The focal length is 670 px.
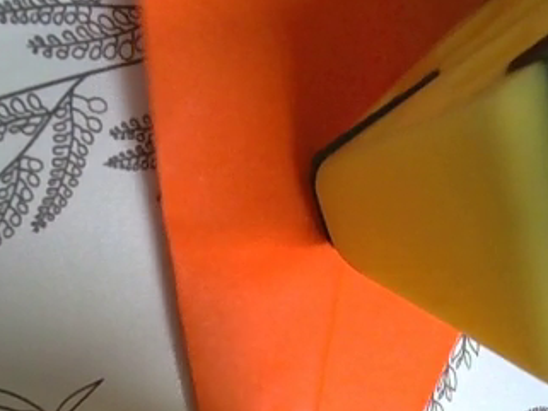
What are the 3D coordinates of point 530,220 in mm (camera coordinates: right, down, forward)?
(24, 2, 63)

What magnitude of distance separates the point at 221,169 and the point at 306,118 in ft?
0.051

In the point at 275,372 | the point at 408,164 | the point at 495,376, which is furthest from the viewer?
the point at 495,376

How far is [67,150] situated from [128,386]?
0.030 m

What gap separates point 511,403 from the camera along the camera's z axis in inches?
5.16

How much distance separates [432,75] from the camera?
0.087 meters

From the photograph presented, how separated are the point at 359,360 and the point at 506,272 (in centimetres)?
4.2

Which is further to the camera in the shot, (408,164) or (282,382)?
(282,382)

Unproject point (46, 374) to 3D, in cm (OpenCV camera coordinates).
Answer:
(-2.7, 2.0, 7.6)

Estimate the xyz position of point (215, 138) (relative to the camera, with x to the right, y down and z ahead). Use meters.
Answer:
(-0.008, -0.009, 0.088)

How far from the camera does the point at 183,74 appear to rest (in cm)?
8.6

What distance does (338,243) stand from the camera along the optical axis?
0.094 meters

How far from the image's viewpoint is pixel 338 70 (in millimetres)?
100

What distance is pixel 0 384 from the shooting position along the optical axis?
0.239 feet

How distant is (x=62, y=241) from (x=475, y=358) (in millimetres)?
82

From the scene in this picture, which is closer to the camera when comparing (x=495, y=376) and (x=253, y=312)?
(x=253, y=312)

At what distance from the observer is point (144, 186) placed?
0.274 ft

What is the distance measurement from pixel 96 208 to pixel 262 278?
0.025 meters

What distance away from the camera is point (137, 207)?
8.3cm

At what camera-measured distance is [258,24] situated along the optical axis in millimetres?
91

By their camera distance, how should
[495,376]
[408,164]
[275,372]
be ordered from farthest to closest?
[495,376] > [275,372] > [408,164]

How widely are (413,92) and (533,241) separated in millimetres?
29

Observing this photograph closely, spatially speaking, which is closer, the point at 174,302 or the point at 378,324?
the point at 174,302
